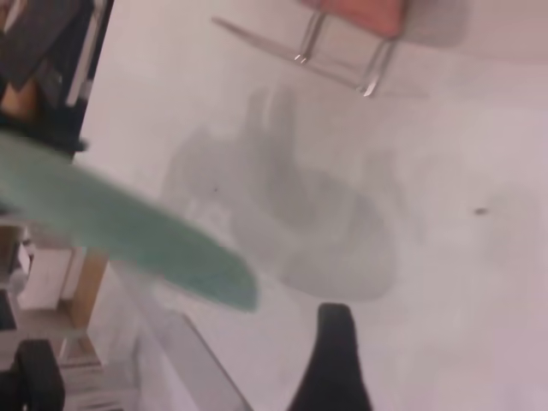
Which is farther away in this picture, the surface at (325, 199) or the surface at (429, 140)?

The surface at (325, 199).

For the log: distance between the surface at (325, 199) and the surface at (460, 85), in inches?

5.2 inches.

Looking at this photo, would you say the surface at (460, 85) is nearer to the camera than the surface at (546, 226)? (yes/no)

No.

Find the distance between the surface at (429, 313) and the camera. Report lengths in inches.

13.0 inches.

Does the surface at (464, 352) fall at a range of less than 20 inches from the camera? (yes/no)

Yes.

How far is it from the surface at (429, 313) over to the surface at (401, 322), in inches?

0.9 inches.

